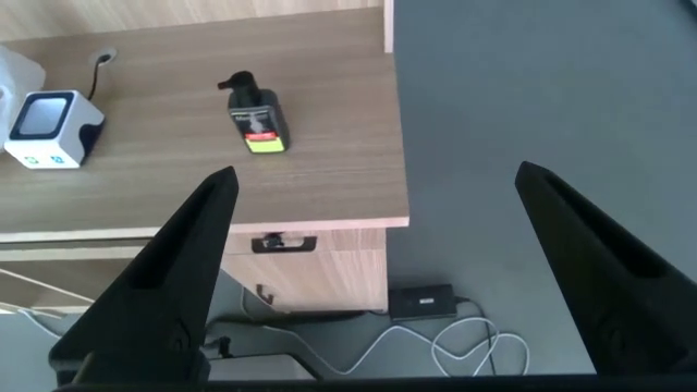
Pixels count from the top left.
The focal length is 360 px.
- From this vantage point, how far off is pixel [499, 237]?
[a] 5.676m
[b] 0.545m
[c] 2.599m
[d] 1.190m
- [d] 1.190m
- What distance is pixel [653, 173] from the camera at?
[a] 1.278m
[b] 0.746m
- [a] 1.278m
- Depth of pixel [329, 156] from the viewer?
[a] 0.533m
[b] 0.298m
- [a] 0.533m
